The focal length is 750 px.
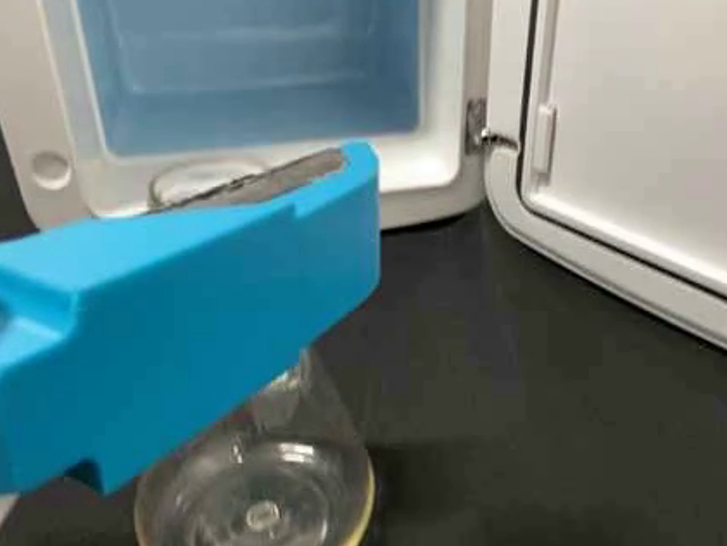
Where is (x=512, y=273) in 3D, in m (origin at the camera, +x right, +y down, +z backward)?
(0.081, 0.000, -0.407)

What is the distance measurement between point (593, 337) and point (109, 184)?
0.291 meters

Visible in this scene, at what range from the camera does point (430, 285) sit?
402 mm

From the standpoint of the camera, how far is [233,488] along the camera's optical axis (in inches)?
10.54

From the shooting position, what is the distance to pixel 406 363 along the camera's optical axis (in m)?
0.347

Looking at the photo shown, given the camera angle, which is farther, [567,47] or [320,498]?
[567,47]

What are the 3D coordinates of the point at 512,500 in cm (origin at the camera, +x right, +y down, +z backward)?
(5.5, 8.4, -27.9)

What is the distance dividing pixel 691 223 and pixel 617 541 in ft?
0.496

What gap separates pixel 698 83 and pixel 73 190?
315 millimetres

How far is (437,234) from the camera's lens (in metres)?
0.447

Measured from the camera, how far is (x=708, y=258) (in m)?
0.334

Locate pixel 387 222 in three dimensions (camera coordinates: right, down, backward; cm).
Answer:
(1.5, -3.1, -45.3)

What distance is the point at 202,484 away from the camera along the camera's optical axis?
268mm

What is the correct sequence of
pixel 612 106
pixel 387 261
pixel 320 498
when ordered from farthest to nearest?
pixel 387 261
pixel 612 106
pixel 320 498

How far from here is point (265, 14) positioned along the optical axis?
576 mm

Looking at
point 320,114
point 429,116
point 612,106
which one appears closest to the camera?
point 612,106

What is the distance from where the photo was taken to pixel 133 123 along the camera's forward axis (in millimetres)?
541

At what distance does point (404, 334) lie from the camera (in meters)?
0.366

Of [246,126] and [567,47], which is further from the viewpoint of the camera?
[246,126]

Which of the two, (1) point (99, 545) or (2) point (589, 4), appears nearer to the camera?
(1) point (99, 545)

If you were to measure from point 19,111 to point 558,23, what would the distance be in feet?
0.892

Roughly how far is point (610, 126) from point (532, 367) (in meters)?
0.122

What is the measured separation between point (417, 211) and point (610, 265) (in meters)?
0.125
